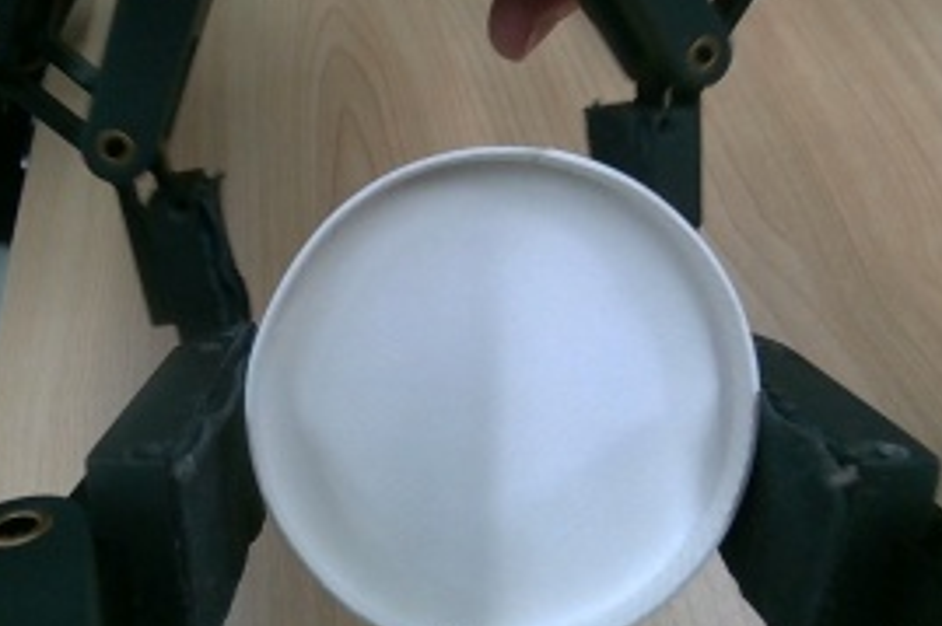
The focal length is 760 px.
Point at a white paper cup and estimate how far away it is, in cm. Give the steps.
Pixel: (502, 375)
Edge pixels: (324, 583), (686, 222)
Size in pixels = √((686 - 324)² + (583 - 222)²) = 511 px
True size ≈ 5.5 cm
Depth = focal length · true size / size in pixels = 760 · 5.5 / 511 = 8.2 cm
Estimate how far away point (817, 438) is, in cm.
7.3
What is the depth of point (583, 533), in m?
0.08
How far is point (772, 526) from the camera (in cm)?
8.1
